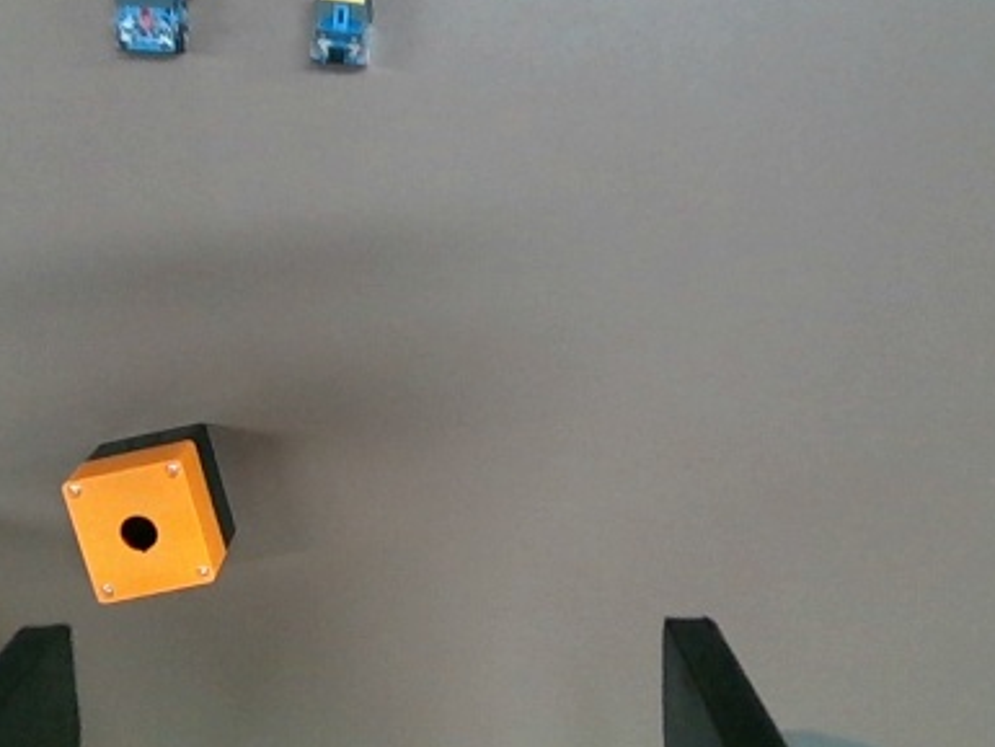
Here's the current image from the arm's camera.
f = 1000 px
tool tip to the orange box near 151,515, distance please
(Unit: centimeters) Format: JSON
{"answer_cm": 44.4}
